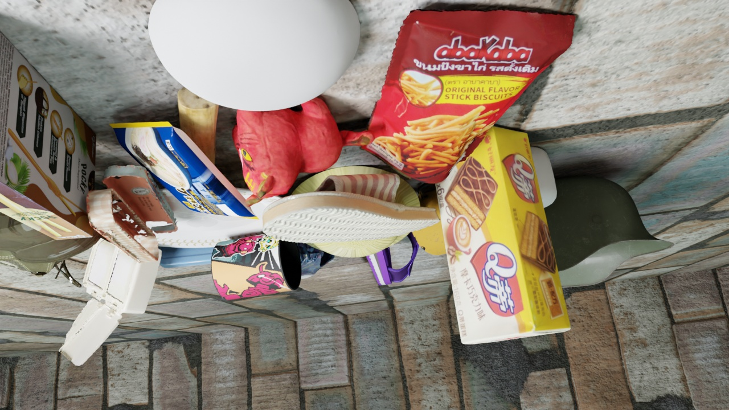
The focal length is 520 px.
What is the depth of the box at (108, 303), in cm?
73.8
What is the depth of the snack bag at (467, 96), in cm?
46.8
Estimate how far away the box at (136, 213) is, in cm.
53.9
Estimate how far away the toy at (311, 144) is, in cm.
49.1
